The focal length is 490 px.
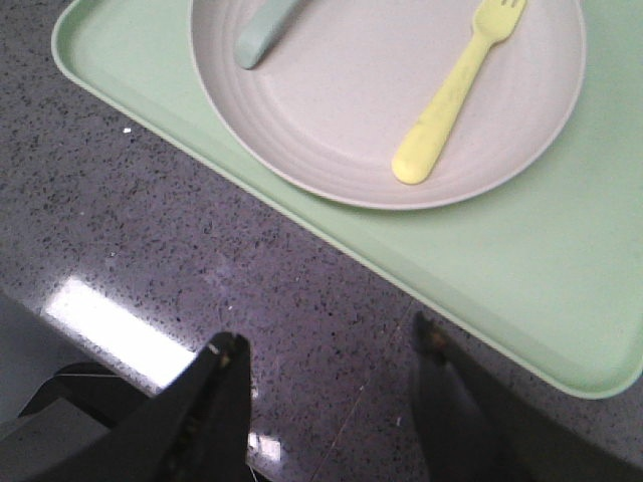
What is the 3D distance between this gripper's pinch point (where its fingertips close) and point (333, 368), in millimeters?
149

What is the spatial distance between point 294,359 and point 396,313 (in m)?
0.060

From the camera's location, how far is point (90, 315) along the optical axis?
0.858 feet

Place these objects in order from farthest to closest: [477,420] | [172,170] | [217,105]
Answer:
[172,170] → [217,105] → [477,420]

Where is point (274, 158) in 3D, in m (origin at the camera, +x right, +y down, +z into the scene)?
(-0.024, -0.039, 0.268)

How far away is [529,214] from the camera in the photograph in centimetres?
28.3

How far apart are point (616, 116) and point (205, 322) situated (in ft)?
0.885

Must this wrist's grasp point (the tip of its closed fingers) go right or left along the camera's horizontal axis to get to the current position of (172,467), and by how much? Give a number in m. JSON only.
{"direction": "left", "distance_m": 0.022}

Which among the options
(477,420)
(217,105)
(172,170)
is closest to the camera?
(477,420)

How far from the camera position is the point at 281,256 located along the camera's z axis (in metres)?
0.273

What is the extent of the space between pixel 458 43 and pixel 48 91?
248 millimetres

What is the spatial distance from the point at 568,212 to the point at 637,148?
0.062 m

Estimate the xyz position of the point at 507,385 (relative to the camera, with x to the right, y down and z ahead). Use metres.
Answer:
(0.099, 0.081, 0.260)

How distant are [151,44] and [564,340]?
0.953 ft

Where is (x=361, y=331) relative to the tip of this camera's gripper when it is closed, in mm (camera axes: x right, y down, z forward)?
(20, 23, 148)

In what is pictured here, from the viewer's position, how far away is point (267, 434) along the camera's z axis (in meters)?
0.250

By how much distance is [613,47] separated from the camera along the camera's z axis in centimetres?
31.5

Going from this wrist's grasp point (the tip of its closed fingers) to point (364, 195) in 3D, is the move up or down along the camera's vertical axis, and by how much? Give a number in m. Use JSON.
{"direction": "up", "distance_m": 0.050}

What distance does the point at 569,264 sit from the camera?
10.86 inches

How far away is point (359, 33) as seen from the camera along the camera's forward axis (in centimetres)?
30.7

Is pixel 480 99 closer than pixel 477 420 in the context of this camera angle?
No

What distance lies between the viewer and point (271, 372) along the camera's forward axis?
0.258 metres

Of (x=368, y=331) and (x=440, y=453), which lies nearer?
(x=440, y=453)

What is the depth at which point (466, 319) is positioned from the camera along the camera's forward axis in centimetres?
26.1

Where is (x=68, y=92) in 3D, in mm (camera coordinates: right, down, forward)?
(-147, -80, 294)

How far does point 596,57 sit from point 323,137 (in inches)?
7.13

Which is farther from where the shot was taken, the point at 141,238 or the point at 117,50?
the point at 117,50
